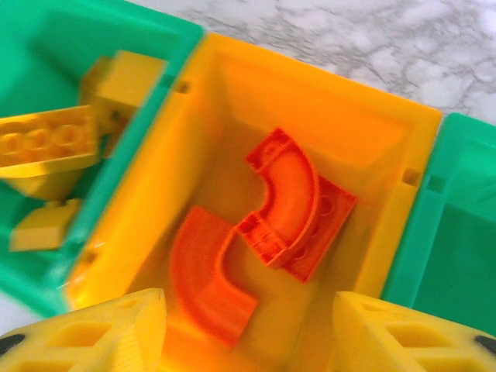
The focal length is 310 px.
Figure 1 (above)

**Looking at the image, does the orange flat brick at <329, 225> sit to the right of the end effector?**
yes

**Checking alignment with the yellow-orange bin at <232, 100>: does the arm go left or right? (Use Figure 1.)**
left

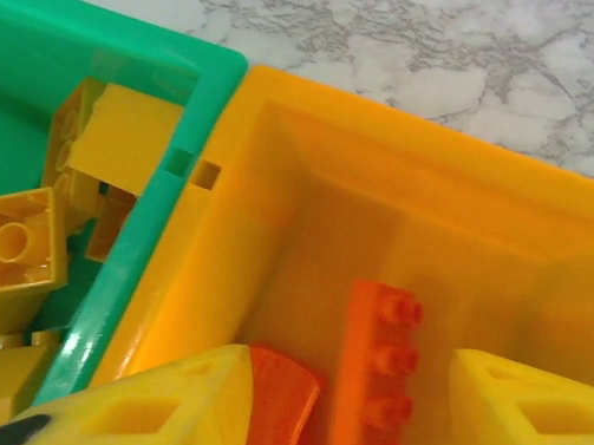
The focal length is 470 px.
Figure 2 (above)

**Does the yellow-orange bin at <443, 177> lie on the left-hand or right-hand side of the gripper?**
right

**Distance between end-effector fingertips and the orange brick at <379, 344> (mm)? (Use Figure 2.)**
approximately 55 mm

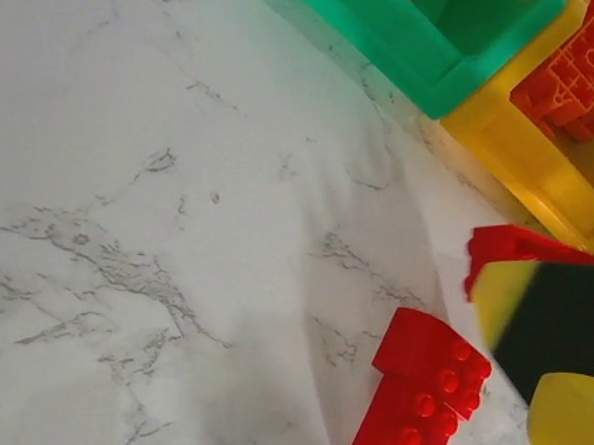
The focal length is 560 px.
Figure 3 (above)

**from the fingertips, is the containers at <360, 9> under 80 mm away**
no

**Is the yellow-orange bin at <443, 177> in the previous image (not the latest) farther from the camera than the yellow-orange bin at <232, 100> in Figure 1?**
no

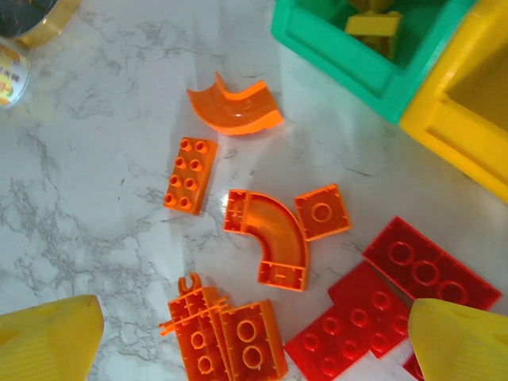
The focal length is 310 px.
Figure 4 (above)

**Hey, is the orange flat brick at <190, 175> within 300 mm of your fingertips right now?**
yes

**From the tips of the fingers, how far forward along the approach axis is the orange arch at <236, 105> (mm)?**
approximately 190 mm

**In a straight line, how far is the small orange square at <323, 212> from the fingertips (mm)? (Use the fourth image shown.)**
approximately 129 mm

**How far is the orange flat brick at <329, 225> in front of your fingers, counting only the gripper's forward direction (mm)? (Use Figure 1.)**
approximately 93 mm

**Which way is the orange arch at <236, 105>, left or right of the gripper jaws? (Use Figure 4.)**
left

